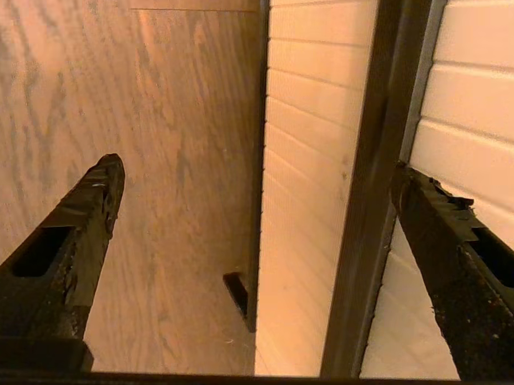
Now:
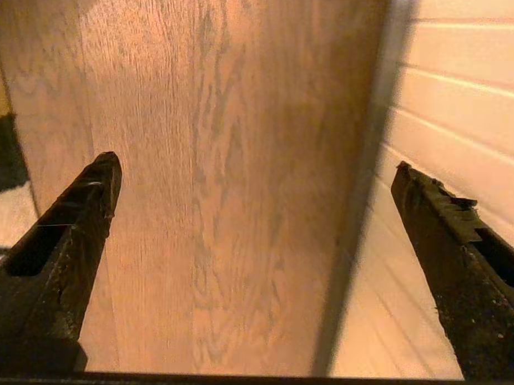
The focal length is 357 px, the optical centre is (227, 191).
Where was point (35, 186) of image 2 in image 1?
out of view
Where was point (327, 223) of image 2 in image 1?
[211, 261]
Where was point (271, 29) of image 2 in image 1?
[91, 51]
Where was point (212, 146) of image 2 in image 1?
[48, 199]
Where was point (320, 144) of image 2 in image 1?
[184, 178]
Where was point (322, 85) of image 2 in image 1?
[171, 112]
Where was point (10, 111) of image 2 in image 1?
out of view
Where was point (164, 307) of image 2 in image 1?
out of view
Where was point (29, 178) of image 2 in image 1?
out of view
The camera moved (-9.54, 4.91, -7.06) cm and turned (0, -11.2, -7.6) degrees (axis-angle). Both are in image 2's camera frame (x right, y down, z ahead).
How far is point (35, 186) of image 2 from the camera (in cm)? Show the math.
Match in image 1: out of view, so can't triangulate
Depth: about 48.4 cm
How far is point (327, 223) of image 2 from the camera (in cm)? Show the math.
Match in image 1: (211, 261)
Lens distortion: small
Without the rotation = (211, 261) rotated by (0, 11.2, 7.6) degrees = (272, 263)
Parallax in x = 272 - 327 = -55 px
Pixels from centre = 272 - 227 = 45 px
Depth = (focal length * move right - pixels from centre * move ahead) / parallax = (357 * (-9.54) - 45 * (-7.06)) / (-55) = (-3405.78 - (-317.7)) / (-55) = -3088.08 / (-55) = 56.1 cm
